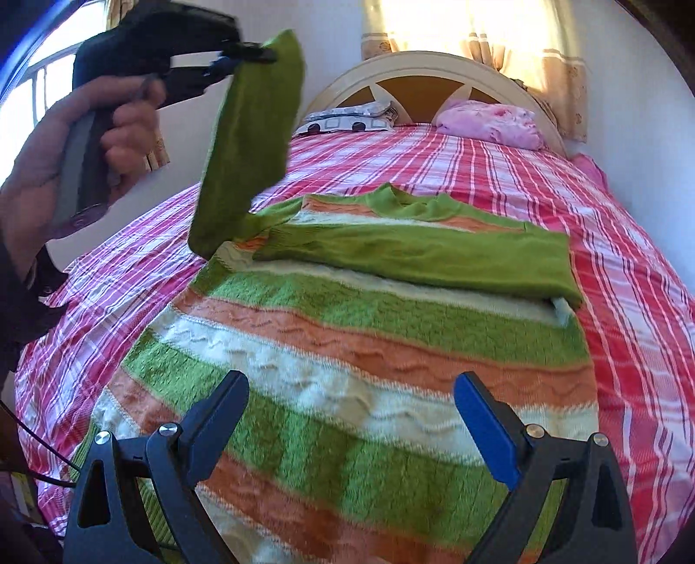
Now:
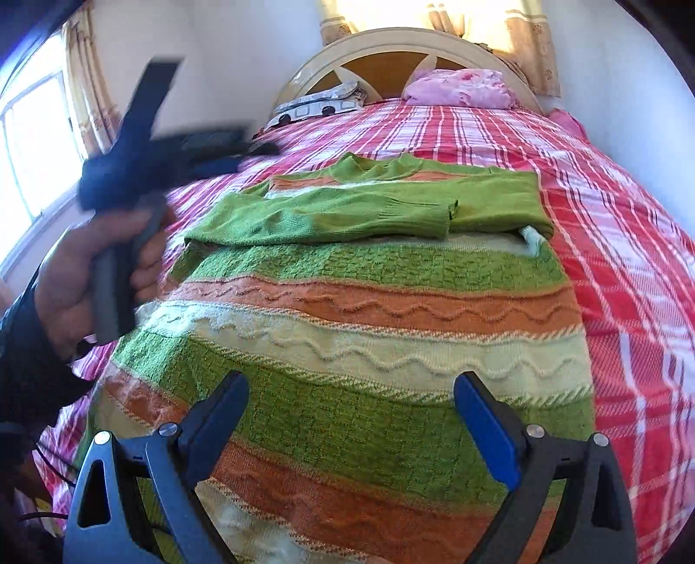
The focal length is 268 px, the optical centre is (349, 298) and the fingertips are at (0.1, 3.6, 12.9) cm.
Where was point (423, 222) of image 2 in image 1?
[465, 280]
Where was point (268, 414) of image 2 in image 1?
[318, 466]
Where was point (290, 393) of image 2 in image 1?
[340, 447]
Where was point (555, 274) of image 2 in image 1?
[580, 351]
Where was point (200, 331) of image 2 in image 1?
[236, 365]
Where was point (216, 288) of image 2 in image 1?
[250, 316]
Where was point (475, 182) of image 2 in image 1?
[513, 240]
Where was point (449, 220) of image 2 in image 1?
[489, 281]
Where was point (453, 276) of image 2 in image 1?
[494, 344]
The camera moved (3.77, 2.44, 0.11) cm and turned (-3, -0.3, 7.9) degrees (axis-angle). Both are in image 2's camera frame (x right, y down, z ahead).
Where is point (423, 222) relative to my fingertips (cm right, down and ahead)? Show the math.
Same point in image 1: (465, 280)
Lens distortion: too large to triangulate
Depth ≈ 20.8 cm
Right of the camera ≈ 6.1 cm
Down from the camera ≈ -6.3 cm
Offset = (right, down, depth) - fingertips = (6.1, -6.3, 20.8) - (0.1, 3.6, 12.9) = (6.0, -9.9, 7.9) cm
Between the fingers? no
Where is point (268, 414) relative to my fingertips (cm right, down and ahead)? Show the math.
Same point in image 1: (318, 466)
Lens distortion: too large to triangulate
Depth ≈ 12.6 cm
Right of the camera ≈ -4.2 cm
Down from the camera ≈ 6.1 cm
Offset = (right, down, depth) - fingertips = (-4.2, 6.1, 12.6) - (0.1, 3.6, 12.9) = (-4.3, 2.5, -0.3) cm
Between the fingers? no
